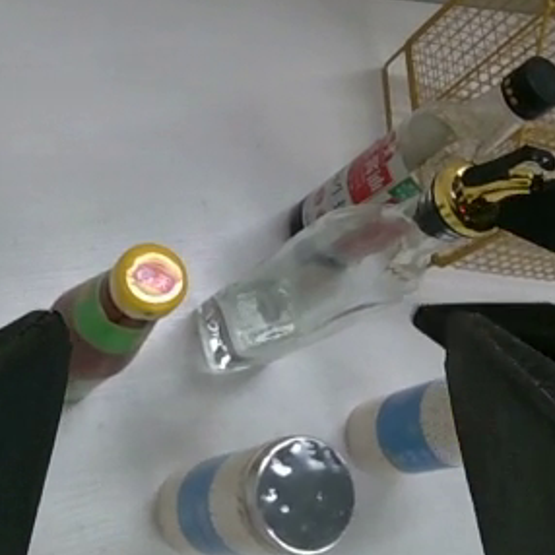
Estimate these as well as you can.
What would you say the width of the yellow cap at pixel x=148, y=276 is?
about 34 millimetres
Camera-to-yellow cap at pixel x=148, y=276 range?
about 331 millimetres
